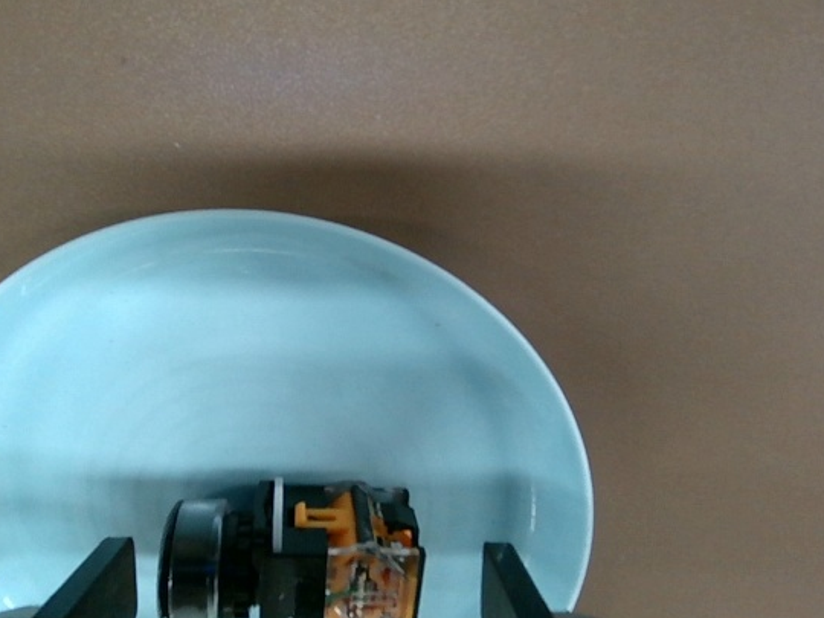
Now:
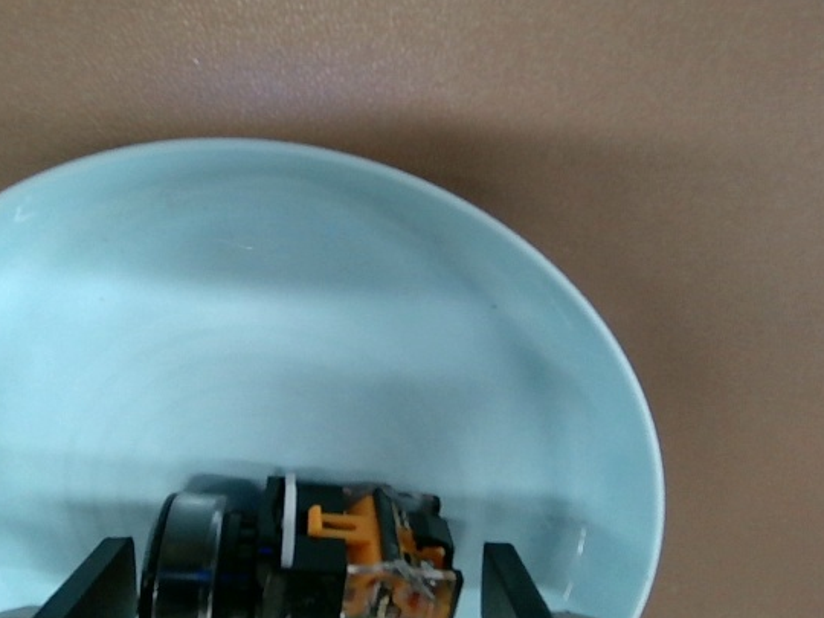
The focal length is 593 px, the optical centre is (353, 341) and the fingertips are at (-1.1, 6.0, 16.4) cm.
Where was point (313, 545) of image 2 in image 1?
[299, 534]
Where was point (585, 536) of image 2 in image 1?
[534, 515]
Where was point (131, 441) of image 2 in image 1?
[143, 457]
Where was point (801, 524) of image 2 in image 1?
[715, 490]
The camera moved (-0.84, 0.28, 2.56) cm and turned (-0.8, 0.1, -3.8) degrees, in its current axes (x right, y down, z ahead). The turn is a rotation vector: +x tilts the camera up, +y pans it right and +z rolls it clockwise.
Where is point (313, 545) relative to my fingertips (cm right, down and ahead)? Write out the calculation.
Match in image 1: (299, 534)
Lens distortion: small
Corrected for the turn = (299, 534) rotated by (0.8, -0.1, 3.8) degrees = (286, 521)
Disparity in x = 286 - 313 = -27 px
Pixels from centre = 286 - 353 = -67 px
Depth = (focal length · move right - pixels from centre · move ahead) / disparity = (593 · (-0.84) - (-67) · 2.56) / (-27) = (-498.12 - (-171.52)) / (-27) = -326.6 / (-27) = 12.1 cm
Right of the camera = (x - centre x) · depth / focal length = (313 - 353) · 12.1 / 593 = -0.8 cm
Down from the camera = (y - centre y) · depth / focal length = (545 - 341) · 12.1 / 593 = 4.2 cm
Offset = (right, down, depth) - fingertips = (-0.8, 4.2, 12.1) - (-1.1, 6.0, 16.4) = (0.3, -1.8, -4.3) cm
Would the fingertips close on that exact spot? no
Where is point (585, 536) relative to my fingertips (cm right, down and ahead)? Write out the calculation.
Match in image 1: (534, 515)
Lens distortion: small
Corrected for the turn = (534, 515) rotated by (0.8, -0.1, 3.8) degrees = (521, 517)
Disparity in x = 521 - 585 = -64 px
Pixels from centre = 521 - 353 = 168 px
Depth = (focal length · move right - pixels from centre · move ahead) / disparity = (593 · (-0.84) - 168 · 2.56) / (-64) = (-498.12 - 430.08) / (-64) = -928.2 / (-64) = 14.5 cm
Right of the camera = (x - centre x) · depth / focal length = (585 - 353) · 14.5 / 593 = 5.7 cm
Down from the camera = (y - centre y) · depth / focal length = (536 - 341) · 14.5 / 593 = 4.8 cm
Offset = (right, down, depth) - fingertips = (5.7, 4.8, 14.5) - (-1.1, 6.0, 16.4) = (6.8, -1.2, -1.9) cm
Would the fingertips close on that exact spot? no
